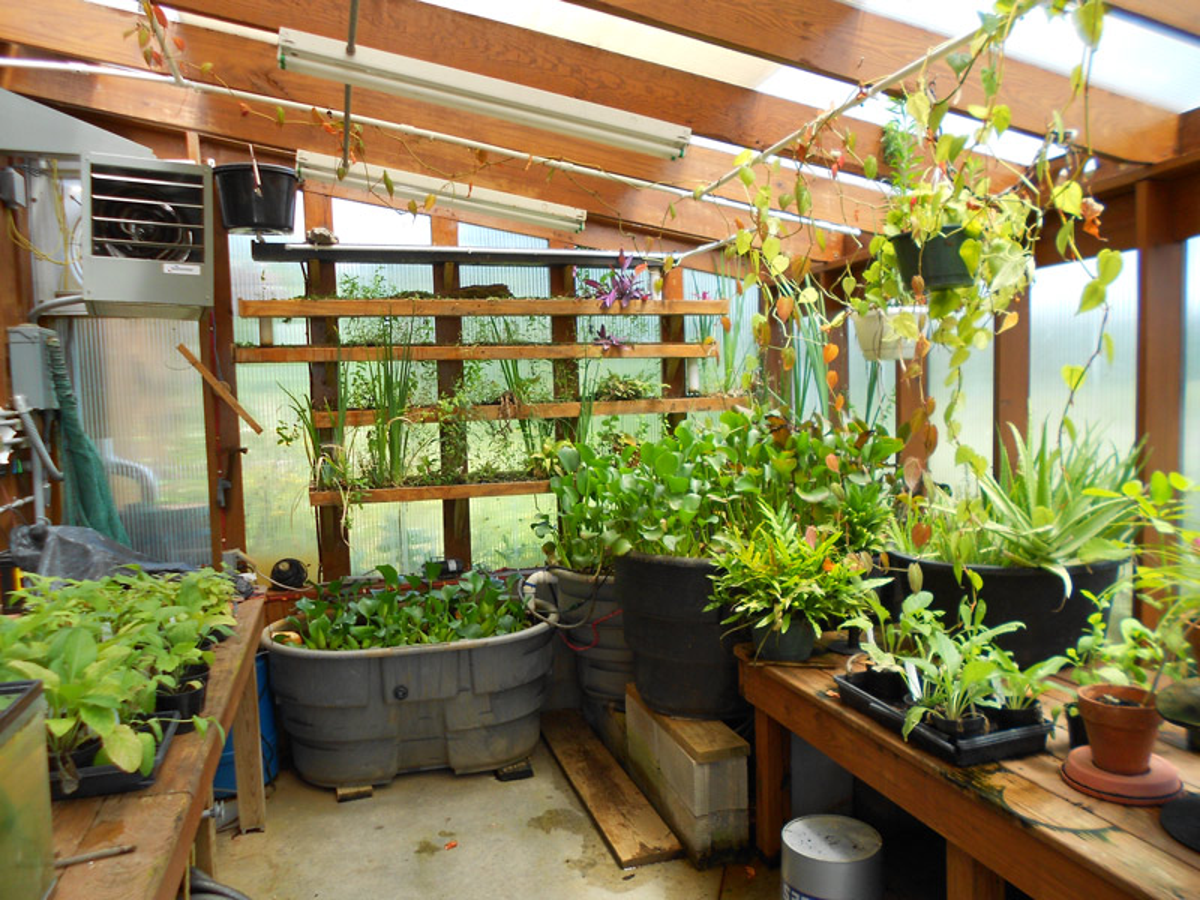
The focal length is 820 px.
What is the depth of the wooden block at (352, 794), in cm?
273.4
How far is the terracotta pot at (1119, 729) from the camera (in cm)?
128.0
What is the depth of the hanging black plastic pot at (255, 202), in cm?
293.0
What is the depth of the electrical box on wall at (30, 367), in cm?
279.3
